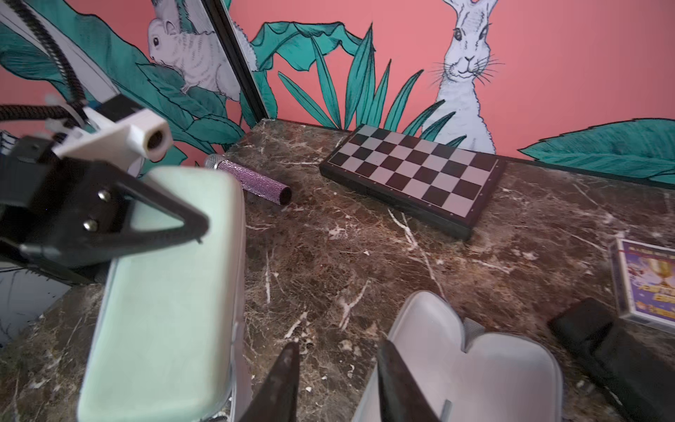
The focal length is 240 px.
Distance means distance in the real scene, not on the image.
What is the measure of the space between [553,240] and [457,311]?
16.7 cm

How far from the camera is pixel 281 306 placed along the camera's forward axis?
33.1cm

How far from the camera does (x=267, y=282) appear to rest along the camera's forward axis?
0.358 m

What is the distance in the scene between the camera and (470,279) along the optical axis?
1.007 ft

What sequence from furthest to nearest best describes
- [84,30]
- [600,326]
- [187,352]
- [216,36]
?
[216,36] → [84,30] → [600,326] → [187,352]

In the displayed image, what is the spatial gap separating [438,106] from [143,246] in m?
0.495

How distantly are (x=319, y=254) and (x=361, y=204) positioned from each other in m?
0.114

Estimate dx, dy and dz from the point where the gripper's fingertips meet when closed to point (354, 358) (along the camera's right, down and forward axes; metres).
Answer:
(0.019, 0.104, 0.182)

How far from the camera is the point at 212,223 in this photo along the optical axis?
0.186 m

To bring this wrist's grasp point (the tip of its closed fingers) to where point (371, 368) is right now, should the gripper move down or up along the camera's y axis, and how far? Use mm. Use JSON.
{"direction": "down", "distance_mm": 109}

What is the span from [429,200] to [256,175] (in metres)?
0.318

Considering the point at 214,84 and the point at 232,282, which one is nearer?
the point at 232,282

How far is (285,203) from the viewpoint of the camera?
45.1 centimetres

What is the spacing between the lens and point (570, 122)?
0.370 metres

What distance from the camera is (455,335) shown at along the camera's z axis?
0.265m

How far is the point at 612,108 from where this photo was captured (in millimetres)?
336

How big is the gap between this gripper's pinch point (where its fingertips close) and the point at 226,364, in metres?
0.109

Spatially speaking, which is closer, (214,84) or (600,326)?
(600,326)

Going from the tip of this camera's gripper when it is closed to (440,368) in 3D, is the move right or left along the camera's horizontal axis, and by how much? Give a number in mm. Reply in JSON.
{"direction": "right", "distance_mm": 110}

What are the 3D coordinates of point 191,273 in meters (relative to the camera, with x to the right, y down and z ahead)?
(-0.101, 0.037, 0.168)

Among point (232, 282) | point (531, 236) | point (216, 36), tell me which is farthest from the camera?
point (216, 36)

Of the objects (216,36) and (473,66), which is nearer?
(473,66)

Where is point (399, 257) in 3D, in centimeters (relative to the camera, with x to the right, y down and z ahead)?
(9.5, 5.5, 34.3)

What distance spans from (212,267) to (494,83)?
0.477 meters

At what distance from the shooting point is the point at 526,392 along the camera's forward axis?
0.738 ft

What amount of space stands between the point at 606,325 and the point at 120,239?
1.342 feet

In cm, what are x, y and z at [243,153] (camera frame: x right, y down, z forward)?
(-22.5, -14.8, 59.2)
